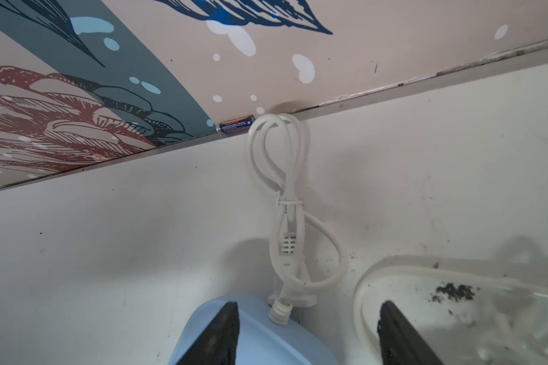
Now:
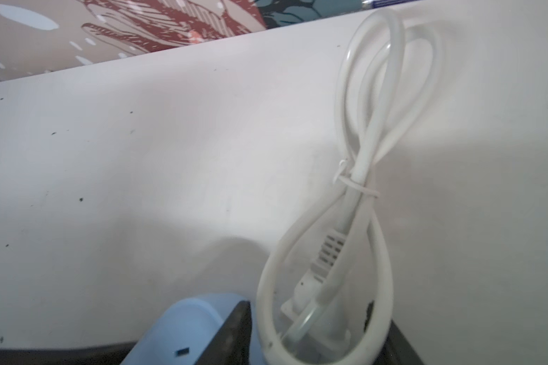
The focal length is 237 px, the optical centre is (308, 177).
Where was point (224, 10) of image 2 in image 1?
[118, 140]
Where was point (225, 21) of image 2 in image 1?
[122, 145]
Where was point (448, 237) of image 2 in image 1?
[253, 289]
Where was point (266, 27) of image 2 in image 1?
[156, 146]
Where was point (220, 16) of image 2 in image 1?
[116, 143]
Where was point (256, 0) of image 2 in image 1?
[142, 133]
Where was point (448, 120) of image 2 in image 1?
[253, 213]
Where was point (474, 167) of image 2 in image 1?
[265, 242]
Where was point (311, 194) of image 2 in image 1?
[179, 277]
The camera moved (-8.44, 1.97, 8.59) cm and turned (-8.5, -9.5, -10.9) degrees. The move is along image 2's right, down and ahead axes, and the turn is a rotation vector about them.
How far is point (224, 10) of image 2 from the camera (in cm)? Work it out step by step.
Same point in image 1: (118, 140)
Lens distortion: small, but non-square pixels can throw off triangulation
Depth ≈ 21.3 cm
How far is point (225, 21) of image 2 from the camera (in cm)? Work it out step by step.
Same point in image 1: (122, 145)
Lens distortion: small, but non-square pixels can throw off triangulation
Depth ≈ 22.2 cm
